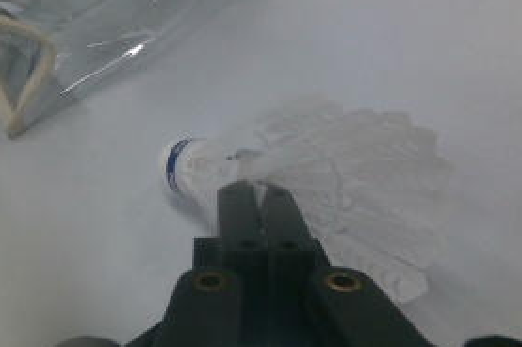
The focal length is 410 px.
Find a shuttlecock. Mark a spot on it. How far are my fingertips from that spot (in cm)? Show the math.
Where the fingertips would meet: pixel (246, 213), depth ≈ 11.2 cm
Shuttlecock: pixel (357, 166), depth ≈ 13.2 cm
Forward = object depth - fingertip depth = 13.2 - 11.2 = 2.0 cm
Right of the fingertips ≈ 3.7 cm
Down from the fingertips ≈ -1.4 cm
Straight-line distance = √(forward² + right² + down²) = √(2.0² + 3.7² + (-1.4)²) = 4.4 cm
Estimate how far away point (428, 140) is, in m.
0.132
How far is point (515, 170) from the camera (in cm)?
14.3
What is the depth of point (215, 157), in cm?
15.4
